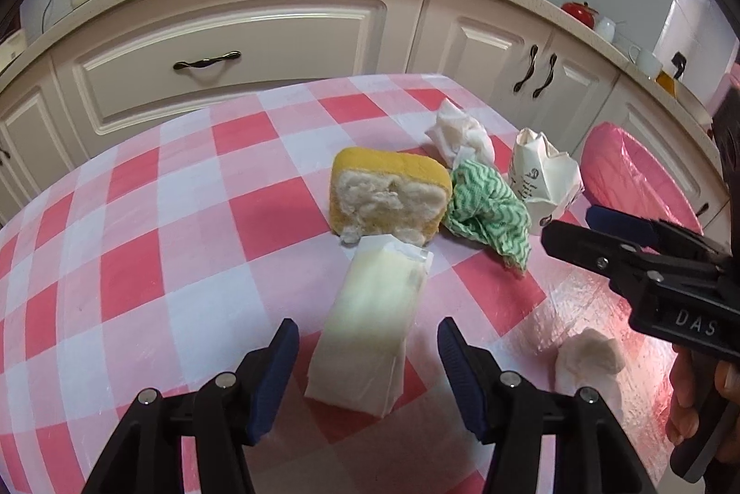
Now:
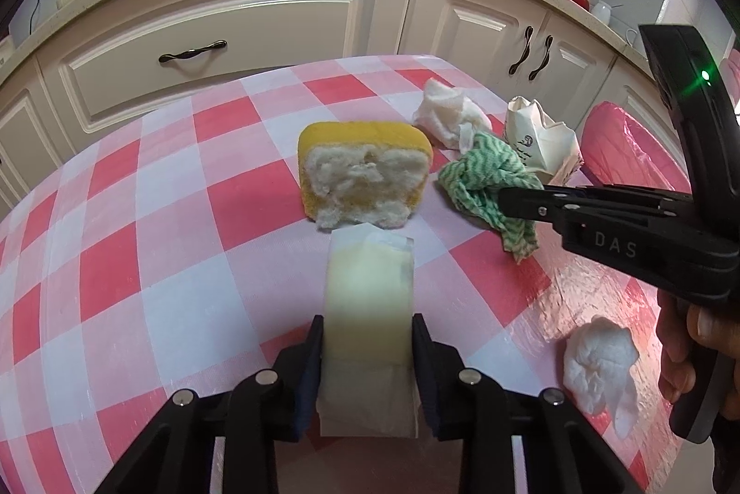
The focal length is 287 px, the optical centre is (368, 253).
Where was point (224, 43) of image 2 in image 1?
[238, 54]
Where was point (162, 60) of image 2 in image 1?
[176, 67]
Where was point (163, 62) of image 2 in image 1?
[177, 70]
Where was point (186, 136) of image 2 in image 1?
[205, 148]
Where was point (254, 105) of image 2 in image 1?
[271, 120]
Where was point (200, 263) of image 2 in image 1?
[225, 270]
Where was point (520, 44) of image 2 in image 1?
[525, 62]
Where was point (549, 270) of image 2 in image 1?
[544, 286]
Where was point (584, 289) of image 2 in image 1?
[577, 303]
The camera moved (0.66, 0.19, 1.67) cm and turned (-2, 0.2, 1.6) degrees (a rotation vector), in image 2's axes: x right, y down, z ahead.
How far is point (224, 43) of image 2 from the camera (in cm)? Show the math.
Match in image 1: (238, 54)
Lens distortion: too large to triangulate
Estimated depth ≈ 33.3 cm
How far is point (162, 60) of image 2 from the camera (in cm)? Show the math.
Match in image 1: (176, 67)
Lens distortion: too large to triangulate
Estimated depth ≈ 30.7 cm
